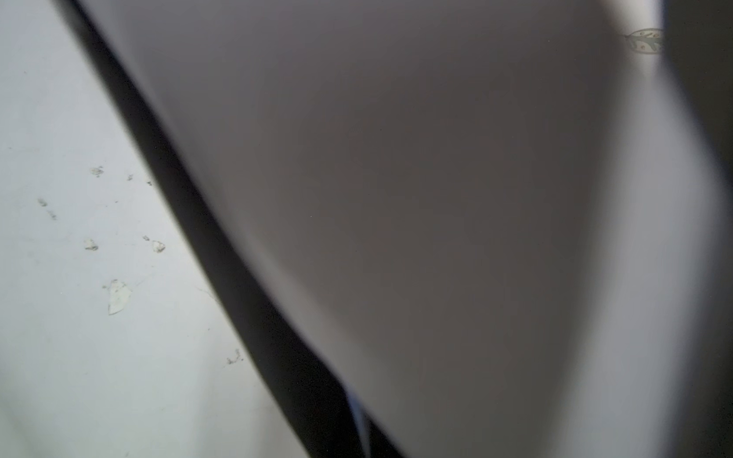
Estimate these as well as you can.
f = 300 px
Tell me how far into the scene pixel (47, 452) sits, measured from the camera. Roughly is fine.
4 in
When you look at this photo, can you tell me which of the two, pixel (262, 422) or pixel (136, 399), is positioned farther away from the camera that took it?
pixel (262, 422)
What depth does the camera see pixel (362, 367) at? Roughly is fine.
5 in
